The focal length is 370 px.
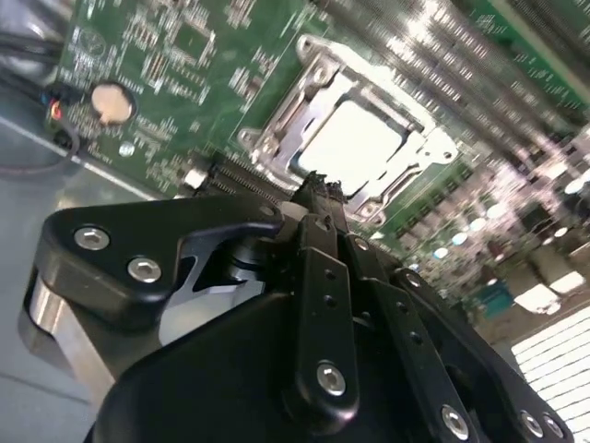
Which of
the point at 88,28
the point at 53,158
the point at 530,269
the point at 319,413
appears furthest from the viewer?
the point at 530,269

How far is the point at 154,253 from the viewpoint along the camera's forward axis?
0.07 m

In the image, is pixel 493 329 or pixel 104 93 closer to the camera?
pixel 104 93

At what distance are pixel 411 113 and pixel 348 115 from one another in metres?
0.03

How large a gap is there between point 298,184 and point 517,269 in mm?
151

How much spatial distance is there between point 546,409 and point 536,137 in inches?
5.89

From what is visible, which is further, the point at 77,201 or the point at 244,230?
the point at 77,201

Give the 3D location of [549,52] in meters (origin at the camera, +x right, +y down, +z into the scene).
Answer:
(0.114, -0.075, 0.161)

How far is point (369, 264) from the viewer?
0.374ft

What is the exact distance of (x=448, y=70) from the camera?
0.557 feet

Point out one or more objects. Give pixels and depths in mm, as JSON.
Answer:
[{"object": "cpu cover", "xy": [304, 138], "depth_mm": 189}]

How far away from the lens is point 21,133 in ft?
0.63

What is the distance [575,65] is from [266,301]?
0.18 meters

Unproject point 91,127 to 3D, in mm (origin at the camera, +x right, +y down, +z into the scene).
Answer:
(-111, -50, 199)

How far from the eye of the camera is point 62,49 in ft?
0.61

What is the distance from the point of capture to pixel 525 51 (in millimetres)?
158

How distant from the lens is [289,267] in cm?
10.4

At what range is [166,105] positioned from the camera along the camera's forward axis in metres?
0.19
